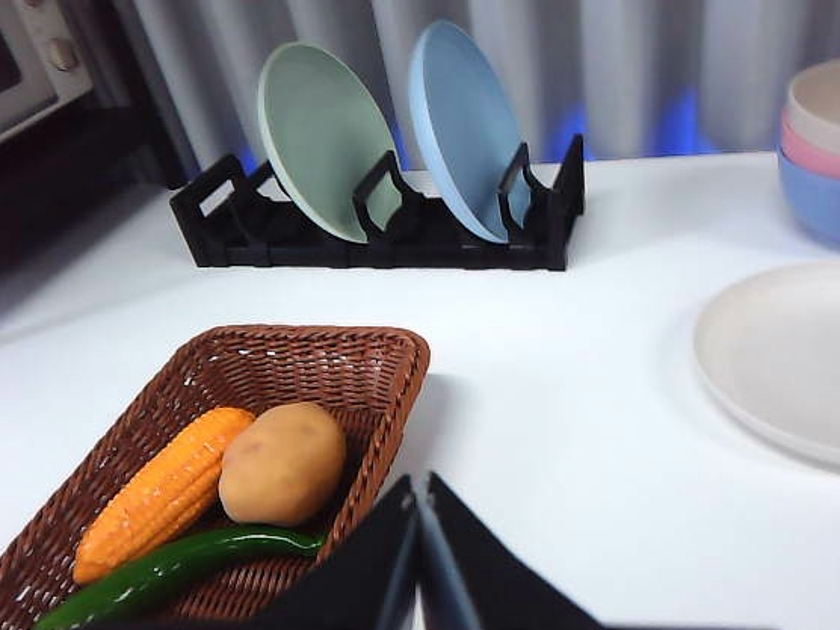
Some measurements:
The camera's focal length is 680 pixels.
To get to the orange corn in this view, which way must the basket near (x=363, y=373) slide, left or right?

left

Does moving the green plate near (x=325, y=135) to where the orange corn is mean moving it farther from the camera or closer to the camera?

closer

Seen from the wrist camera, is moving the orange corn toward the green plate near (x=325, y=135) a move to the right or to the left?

right

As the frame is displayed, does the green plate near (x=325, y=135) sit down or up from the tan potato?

up

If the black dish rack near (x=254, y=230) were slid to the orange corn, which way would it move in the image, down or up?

down

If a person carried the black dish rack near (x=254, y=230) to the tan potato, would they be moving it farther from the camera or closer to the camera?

closer

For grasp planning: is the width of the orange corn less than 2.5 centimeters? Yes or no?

no

